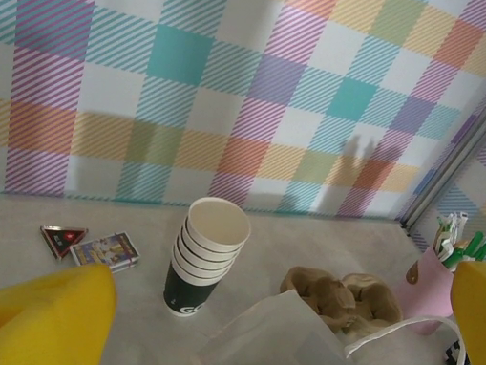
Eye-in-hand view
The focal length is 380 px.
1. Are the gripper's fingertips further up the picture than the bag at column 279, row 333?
yes
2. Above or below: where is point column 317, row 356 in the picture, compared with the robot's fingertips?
below
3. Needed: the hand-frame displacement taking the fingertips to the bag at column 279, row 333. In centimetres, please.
left by 0.0, down by 23.4, forward by 16.1
